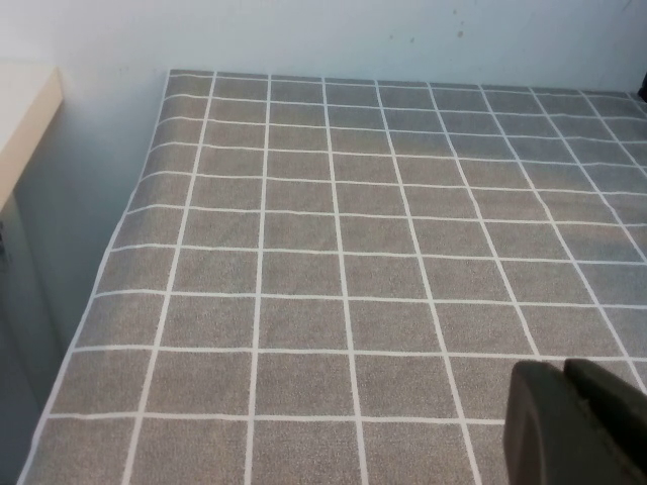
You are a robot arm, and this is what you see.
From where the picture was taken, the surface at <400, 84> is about 23.8 in away.
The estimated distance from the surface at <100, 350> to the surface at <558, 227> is 12.3 in.
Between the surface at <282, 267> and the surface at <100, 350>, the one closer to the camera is the surface at <100, 350>.
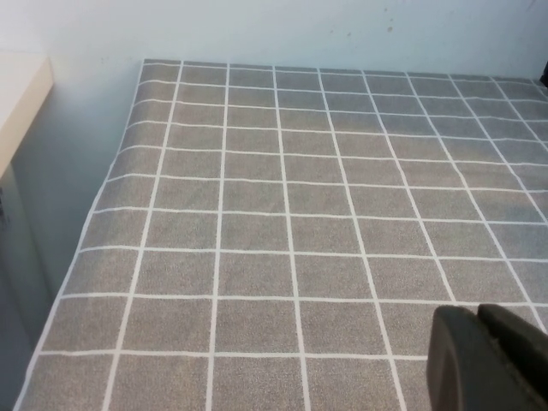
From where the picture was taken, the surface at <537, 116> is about 22.1 in away.
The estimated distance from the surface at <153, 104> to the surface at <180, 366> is 11.8 in.
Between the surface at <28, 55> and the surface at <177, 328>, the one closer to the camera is the surface at <177, 328>.
